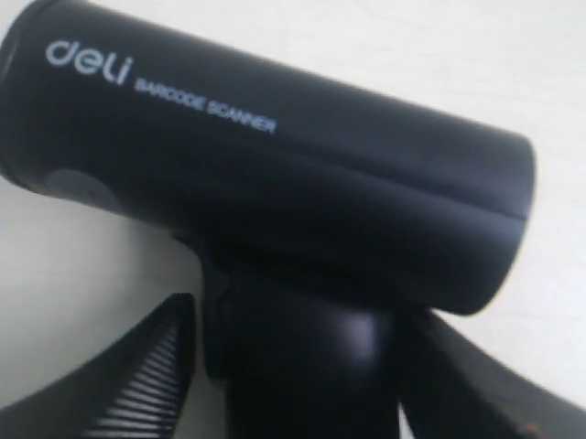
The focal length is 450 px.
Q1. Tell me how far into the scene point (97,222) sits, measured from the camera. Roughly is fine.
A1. Around 13 centimeters.

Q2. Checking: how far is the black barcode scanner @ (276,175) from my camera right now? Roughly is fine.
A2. Around 9 centimeters.

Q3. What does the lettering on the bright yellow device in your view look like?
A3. The device is black, with light-coloured lettering

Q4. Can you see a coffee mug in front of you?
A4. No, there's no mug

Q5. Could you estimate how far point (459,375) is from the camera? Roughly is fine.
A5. Around 8 centimeters.

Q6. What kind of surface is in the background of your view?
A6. A plain, whitish surface

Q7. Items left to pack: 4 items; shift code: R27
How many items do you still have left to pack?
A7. 4 items

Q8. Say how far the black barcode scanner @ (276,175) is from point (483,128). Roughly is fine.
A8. Around 4 centimeters.

